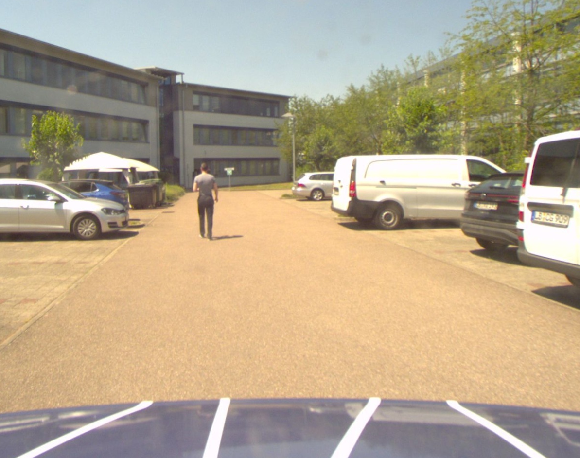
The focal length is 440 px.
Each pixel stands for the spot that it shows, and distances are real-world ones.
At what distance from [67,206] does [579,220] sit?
9488mm

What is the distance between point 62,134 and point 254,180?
118ft

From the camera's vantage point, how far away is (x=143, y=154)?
35.0m

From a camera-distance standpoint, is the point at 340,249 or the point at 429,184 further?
the point at 429,184

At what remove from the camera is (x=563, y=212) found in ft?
16.0

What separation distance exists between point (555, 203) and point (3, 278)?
25.6 feet

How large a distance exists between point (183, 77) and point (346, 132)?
16.5 metres

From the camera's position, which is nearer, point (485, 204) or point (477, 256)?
point (485, 204)

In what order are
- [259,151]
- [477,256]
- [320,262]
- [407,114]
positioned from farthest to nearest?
1. [259,151]
2. [407,114]
3. [477,256]
4. [320,262]

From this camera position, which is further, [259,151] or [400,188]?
[259,151]

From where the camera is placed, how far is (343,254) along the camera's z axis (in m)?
9.03

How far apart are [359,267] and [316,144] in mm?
16796

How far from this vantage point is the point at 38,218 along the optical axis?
31.6ft

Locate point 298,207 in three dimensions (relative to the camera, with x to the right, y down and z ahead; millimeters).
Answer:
(240, -964, 19529)

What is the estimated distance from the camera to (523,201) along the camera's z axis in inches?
218

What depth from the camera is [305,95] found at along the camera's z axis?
129 ft

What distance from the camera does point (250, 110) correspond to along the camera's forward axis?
4603cm

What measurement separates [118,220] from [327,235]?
518 cm

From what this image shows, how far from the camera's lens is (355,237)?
36.4 feet

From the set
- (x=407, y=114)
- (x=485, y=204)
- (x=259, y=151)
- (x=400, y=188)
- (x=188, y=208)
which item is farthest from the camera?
(x=259, y=151)

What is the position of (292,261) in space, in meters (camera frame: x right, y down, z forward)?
(-0.02, 0.58, 8.37)

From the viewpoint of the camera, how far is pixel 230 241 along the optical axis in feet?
34.6

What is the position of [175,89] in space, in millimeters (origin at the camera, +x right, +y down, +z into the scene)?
(-10863, -13077, 39289)
